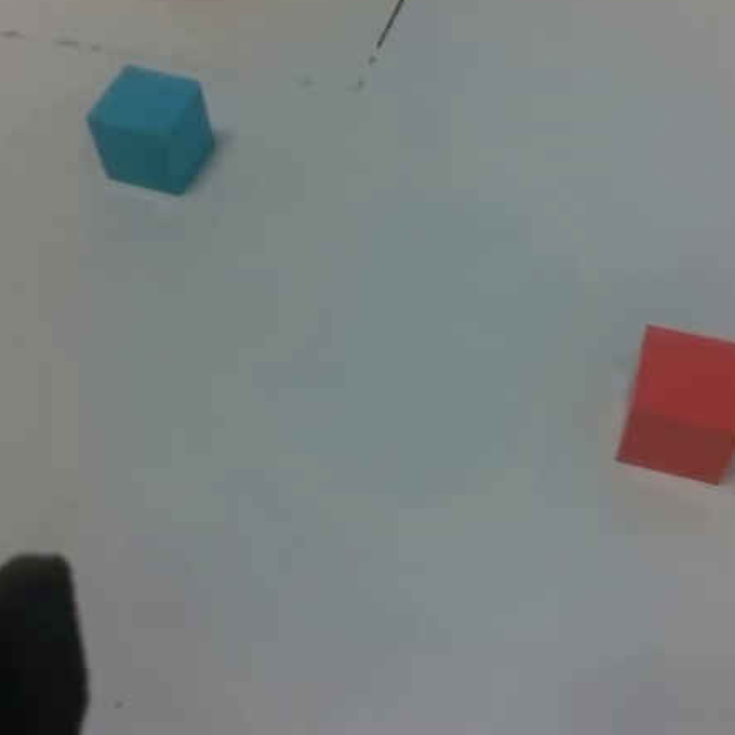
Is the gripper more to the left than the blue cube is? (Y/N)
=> N
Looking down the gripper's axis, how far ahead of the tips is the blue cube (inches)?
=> 14.7
